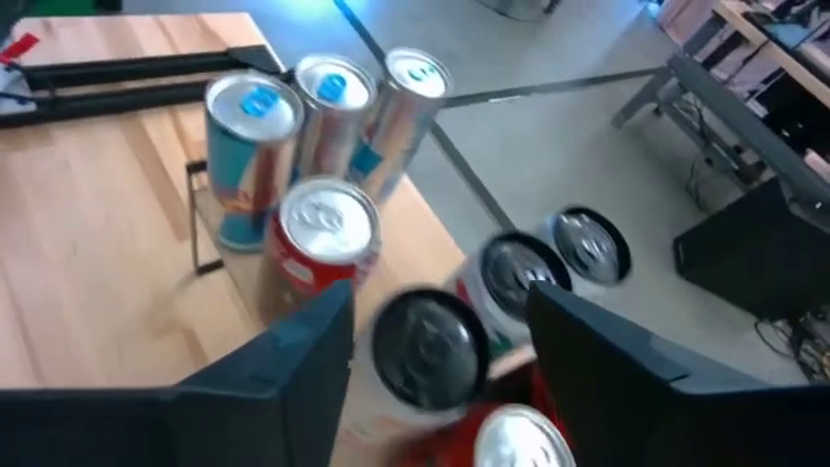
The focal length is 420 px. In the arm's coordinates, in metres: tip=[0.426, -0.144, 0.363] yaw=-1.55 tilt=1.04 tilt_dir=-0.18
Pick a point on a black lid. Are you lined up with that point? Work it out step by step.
Black lid: at (431, 356)
Where the gripper would land if lowered straight down: (380, 383)
Offset right in the picture ≈ 0.021 m
Offset up in the picture ≈ 0.013 m
Picture right, in the arm's axes = (cos(yaw), sin(yaw)) = (cos(-1.55), sin(-1.55)) = (0.021, -1.000)
Picture up, in the arm's axes = (-sin(yaw), cos(yaw)) = (1.000, 0.021)
Move = offset right · picture right + offset up · picture up = 0.021 · (0.021, -1.000) + 0.013 · (1.000, 0.021) = (0.013, -0.021) m
New position = tip + move = (0.426, -0.144) + (0.013, -0.021) = (0.439, -0.165) m
Length of the move = √(0.013² + (-0.021)²) = 0.025 m
Lined up (within 0.02 m)? 0.025 ≥ 0.02, so no
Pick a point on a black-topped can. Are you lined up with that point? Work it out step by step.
Black-topped can: at (516, 260)
Where the gripper would land if lowered straight down: (380, 383)
Offset right in the picture ≈ 0.069 m
Offset up in the picture ≈ 0.069 m
Picture right, in the arm's axes = (cos(yaw), sin(yaw)) = (cos(-1.55), sin(-1.55)) = (0.021, -1.000)
Picture up, in the arm's axes = (-sin(yaw), cos(yaw)) = (1.000, 0.021)
Move = offset right · picture right + offset up · picture up = 0.069 · (0.021, -1.000) + 0.069 · (1.000, 0.021) = (0.070, -0.068) m
New position = tip + move = (0.426, -0.144) + (0.070, -0.068) = (0.496, -0.212) m
Length of the move = √(0.070² + (-0.068)²) = 0.098 m
Lined up (within 0.02 m)? 0.098 ≥ 0.02, so no
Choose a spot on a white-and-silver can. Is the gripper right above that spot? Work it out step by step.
White-and-silver can: at (332, 83)
Where the gripper would land if lowered straight down: (380, 383)
Offset right in the picture ≈ -0.039 m
Offset up in the picture ≈ 0.190 m
Picture right, in the arm's axes = (cos(yaw), sin(yaw)) = (cos(-1.55), sin(-1.55)) = (0.021, -1.000)
Picture up, in the arm's axes = (-sin(yaw), cos(yaw)) = (1.000, 0.021)
Move = offset right · picture right + offset up · picture up = -0.039 · (0.021, -1.000) + 0.190 · (1.000, 0.021) = (0.189, 0.043) m
New position = tip + move = (0.426, -0.144) + (0.189, 0.043) = (0.615, -0.101) m
Length of the move = √(0.189² + 0.043²) = 0.194 m
Lined up (within 0.02 m)? 0.194 ≥ 0.02, so no
